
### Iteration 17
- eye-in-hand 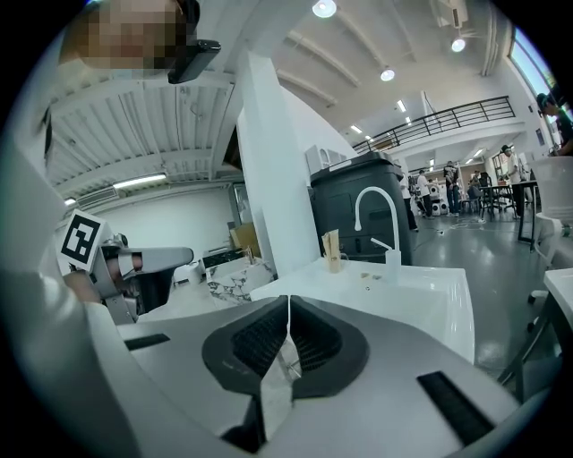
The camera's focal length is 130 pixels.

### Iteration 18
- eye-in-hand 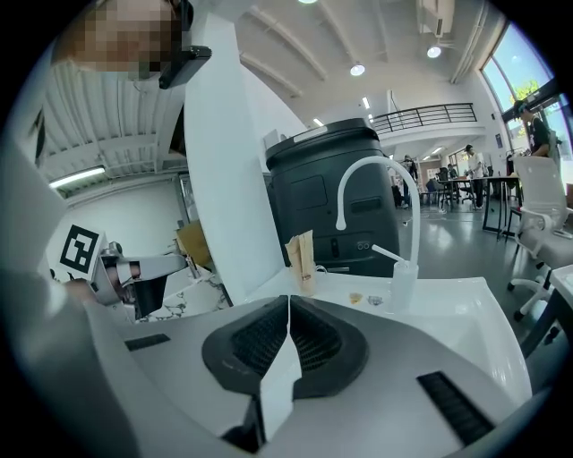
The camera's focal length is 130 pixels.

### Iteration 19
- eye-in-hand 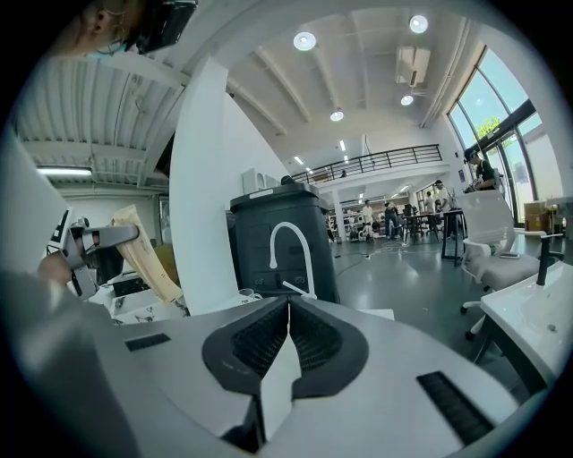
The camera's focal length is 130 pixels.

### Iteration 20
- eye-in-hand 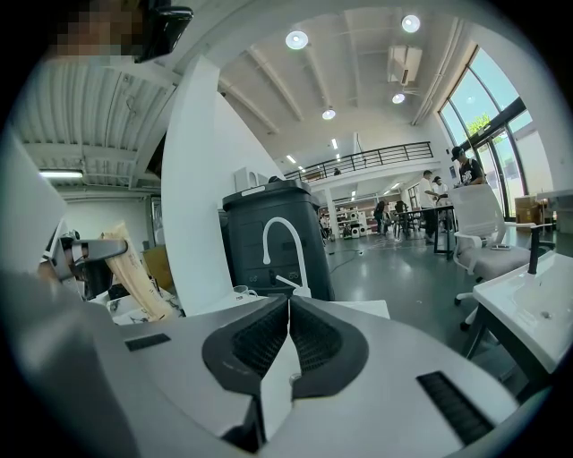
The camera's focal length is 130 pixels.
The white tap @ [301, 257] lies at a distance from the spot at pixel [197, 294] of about 551 millimeters.
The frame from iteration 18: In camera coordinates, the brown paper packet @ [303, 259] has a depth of 354 millimeters.
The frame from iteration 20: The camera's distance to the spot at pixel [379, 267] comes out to 1837 millimeters.
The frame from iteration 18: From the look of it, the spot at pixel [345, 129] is 381 millimeters from the camera.
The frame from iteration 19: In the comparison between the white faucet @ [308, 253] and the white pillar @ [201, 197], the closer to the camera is the white faucet.
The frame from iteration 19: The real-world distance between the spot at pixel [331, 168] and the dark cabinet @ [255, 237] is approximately 5458 millimeters.
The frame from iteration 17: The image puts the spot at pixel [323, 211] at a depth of 855 millimeters.
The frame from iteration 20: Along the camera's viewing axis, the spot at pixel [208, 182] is 661 millimeters out.
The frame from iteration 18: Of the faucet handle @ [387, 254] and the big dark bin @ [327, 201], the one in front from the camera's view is the faucet handle.
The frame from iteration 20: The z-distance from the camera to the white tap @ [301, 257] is 387 millimeters.
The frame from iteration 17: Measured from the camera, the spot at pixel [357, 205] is 551 millimeters away.
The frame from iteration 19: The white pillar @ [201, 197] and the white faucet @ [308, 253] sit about 596 millimeters from each other.
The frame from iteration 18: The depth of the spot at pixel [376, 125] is 3562 millimeters.
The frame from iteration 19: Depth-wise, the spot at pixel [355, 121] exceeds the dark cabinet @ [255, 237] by 3372 millimeters.
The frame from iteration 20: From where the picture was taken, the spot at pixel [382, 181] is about 4507 millimeters away.
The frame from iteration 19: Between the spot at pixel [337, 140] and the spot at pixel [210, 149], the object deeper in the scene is the spot at pixel [337, 140].
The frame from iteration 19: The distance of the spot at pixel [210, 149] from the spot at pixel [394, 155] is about 5990 millimeters.
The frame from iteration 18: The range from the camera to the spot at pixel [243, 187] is 499 millimeters.
